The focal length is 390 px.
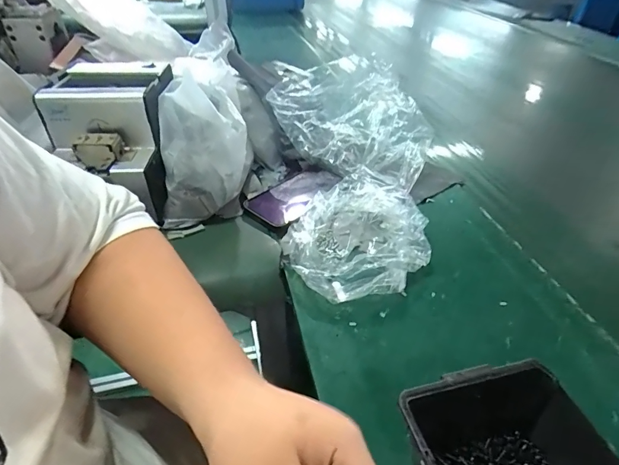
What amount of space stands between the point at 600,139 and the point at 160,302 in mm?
1267

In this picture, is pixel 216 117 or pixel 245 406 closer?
pixel 245 406

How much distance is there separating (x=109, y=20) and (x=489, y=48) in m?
1.21

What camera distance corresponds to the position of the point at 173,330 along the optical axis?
0.27 metres

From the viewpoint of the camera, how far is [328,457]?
7.92 inches

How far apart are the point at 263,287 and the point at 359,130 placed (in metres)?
0.33

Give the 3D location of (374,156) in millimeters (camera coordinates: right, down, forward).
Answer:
(104, -122, 629)

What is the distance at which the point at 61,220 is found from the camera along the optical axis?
28.4cm

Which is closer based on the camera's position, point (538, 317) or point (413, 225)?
point (538, 317)

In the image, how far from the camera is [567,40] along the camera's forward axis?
4.969 feet

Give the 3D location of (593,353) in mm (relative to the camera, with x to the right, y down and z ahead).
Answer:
(259, 110, 359)

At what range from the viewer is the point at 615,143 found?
109.9cm

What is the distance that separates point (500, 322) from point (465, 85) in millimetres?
882

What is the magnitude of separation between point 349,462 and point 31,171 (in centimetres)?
27.2

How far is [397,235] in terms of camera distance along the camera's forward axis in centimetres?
45.1

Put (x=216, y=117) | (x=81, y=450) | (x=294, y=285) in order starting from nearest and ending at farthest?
(x=81, y=450)
(x=294, y=285)
(x=216, y=117)

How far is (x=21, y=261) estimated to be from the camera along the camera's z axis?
26.4 centimetres

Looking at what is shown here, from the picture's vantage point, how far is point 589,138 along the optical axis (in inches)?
43.84

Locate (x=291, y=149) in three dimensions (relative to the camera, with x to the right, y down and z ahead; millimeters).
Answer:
(-27, -127, 599)

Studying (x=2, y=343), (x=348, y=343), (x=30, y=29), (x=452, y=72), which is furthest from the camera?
(x=452, y=72)

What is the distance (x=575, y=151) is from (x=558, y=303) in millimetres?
942

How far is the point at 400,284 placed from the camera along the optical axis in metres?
0.42

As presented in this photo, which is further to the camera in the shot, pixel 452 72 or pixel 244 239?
pixel 452 72
